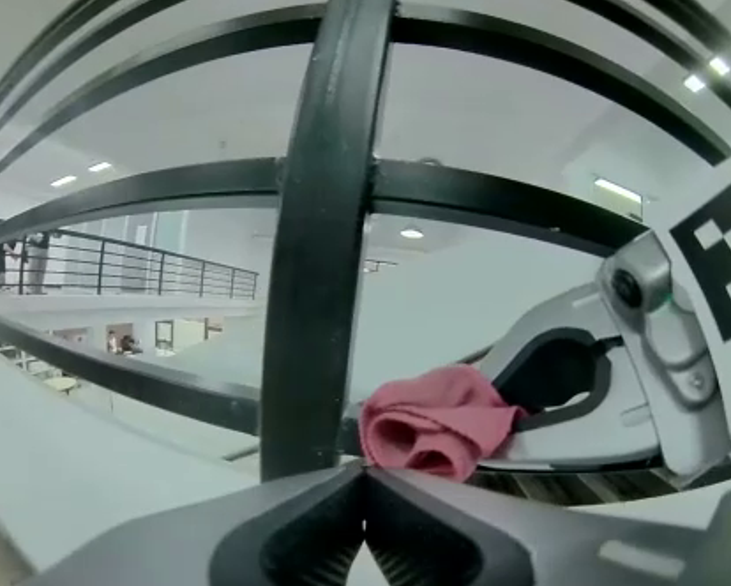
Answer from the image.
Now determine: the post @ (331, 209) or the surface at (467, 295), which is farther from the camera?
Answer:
surface at (467, 295)
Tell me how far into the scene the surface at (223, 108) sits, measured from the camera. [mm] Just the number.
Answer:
3382
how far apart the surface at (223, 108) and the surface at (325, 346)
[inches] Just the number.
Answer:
186.3
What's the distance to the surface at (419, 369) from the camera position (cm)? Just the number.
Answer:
144.2
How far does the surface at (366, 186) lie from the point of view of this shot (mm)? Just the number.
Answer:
178
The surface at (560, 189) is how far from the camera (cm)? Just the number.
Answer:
245.7
